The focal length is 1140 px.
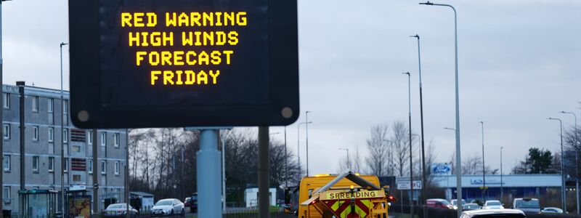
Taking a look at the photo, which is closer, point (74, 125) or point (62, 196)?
point (74, 125)

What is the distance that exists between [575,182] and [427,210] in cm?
1093

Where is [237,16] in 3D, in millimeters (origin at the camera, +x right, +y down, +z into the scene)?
(-396, -687, 8430)

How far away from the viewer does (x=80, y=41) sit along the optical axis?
853 centimetres

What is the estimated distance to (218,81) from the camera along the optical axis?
27.8 ft

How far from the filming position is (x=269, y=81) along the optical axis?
8.52 metres

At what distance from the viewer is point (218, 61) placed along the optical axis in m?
8.43

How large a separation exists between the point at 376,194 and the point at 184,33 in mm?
18242

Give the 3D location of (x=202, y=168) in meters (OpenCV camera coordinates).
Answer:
(-0.66, 0.45, 8.55)

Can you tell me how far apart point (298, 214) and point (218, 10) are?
822 inches

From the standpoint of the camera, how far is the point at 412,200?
65.8 m

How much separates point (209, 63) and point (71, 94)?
110 cm

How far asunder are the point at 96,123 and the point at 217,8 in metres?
1.29

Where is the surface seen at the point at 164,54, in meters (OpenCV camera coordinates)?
(-0.93, -0.40, 8.38)

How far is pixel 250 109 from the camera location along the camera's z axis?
858 centimetres

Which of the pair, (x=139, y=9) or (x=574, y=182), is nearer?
(x=139, y=9)

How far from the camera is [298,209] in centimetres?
2909

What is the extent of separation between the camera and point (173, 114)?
8555mm

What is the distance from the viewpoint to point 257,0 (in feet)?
27.8

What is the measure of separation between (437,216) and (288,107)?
178 feet

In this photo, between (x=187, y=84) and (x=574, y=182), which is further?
(x=574, y=182)
